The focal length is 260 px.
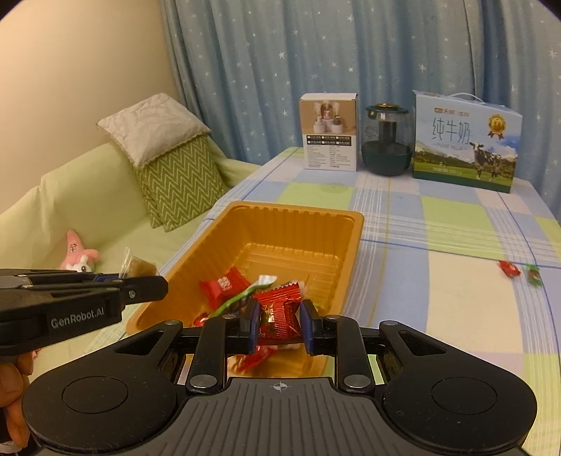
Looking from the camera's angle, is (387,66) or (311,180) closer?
(311,180)

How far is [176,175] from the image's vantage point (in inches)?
44.23

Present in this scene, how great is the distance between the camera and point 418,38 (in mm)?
562

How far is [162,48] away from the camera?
1.164 meters

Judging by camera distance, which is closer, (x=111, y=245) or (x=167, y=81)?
(x=111, y=245)

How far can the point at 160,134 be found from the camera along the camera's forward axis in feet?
3.382

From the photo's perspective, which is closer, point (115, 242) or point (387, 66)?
point (387, 66)

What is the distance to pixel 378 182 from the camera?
558 mm

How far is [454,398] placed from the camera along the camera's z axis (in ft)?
0.142

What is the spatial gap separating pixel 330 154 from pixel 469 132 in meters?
0.349

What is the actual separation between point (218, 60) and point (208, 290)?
52.17 inches

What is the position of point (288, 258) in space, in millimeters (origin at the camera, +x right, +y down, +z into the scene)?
(13, 24, 401)

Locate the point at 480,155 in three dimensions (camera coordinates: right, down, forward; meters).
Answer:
(0.461, -0.200, 0.447)

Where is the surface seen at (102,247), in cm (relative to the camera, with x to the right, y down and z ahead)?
(-89.2, 2.2, 110.6)

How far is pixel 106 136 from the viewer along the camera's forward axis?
109.2 cm

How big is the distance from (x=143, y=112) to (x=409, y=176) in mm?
1195

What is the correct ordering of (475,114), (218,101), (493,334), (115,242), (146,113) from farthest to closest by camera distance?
1. (218,101)
2. (115,242)
3. (146,113)
4. (475,114)
5. (493,334)

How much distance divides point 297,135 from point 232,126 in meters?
0.486

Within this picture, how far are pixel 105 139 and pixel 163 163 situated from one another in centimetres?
44.1

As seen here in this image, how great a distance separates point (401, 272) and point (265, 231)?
0.218m

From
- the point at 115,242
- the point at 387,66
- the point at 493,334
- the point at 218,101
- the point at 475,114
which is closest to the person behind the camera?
the point at 493,334

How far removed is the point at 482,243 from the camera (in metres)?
0.350

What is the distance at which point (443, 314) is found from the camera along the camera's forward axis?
10.75 inches
